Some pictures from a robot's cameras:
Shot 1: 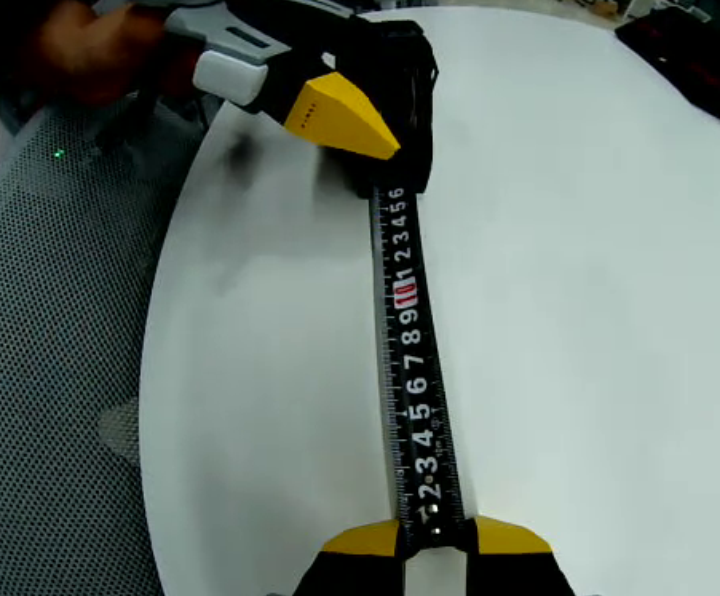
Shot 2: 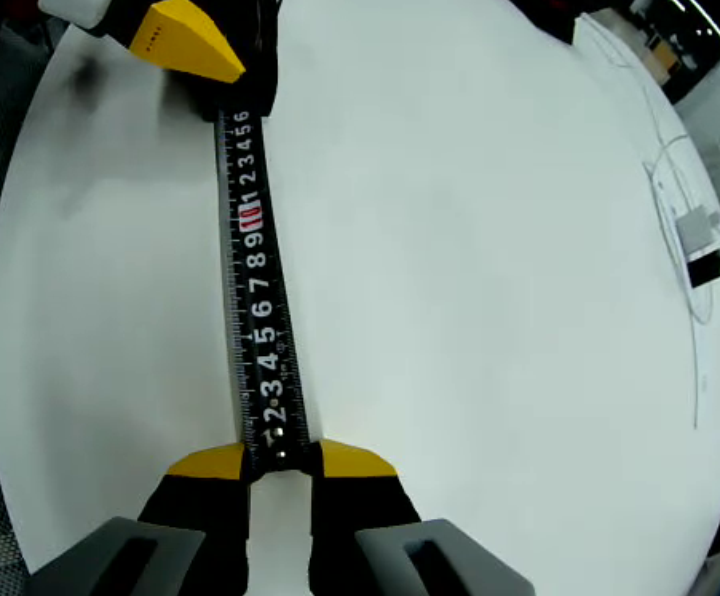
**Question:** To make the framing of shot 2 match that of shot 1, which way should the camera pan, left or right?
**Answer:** Left.

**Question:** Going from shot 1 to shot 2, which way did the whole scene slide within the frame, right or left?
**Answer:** Left.

